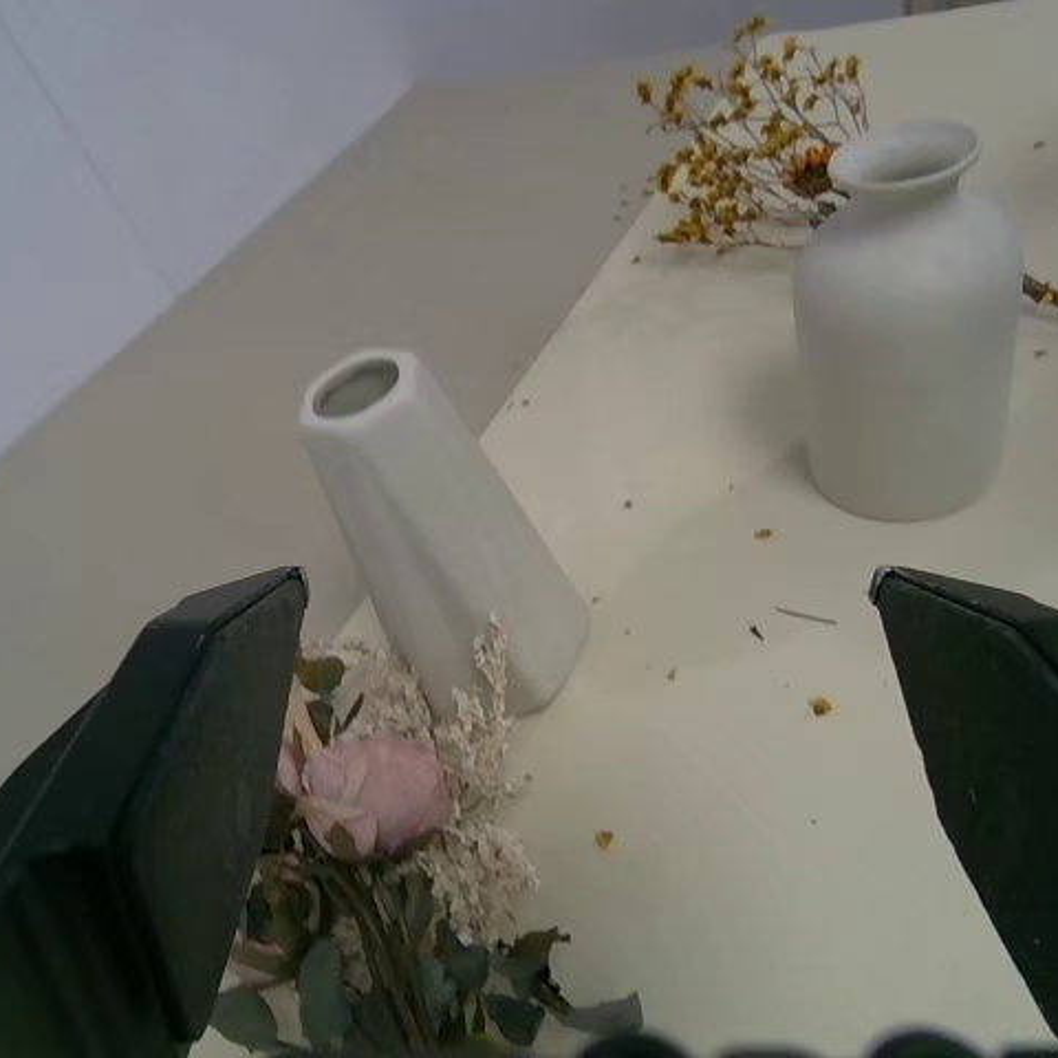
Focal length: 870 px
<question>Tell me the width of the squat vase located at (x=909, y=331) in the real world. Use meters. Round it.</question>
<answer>0.07 m</answer>
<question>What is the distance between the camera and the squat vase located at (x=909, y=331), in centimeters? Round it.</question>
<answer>29 cm</answer>
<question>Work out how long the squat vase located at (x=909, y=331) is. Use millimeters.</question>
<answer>147 mm</answer>
